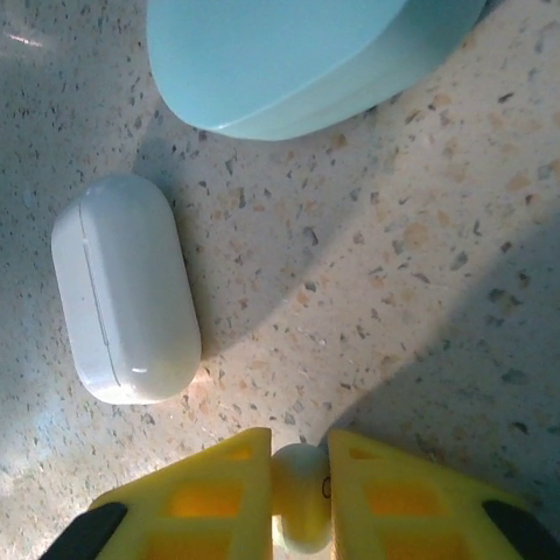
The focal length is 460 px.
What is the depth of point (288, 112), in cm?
7.1
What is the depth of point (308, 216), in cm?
9.5
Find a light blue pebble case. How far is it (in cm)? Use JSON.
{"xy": [294, 53], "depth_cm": 6.3}
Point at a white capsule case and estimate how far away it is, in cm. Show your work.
Pixel: (125, 289)
Endpoints: (101, 180), (149, 404)
Apparent size = √((149 − 101)² + (404 − 180)²) = 229 px
Physical size ≈ 5.6 cm
Depth = focal length × physical size / apparent size = 460 × 5.6 / 229 = 11.2 cm
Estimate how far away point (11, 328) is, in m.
0.21
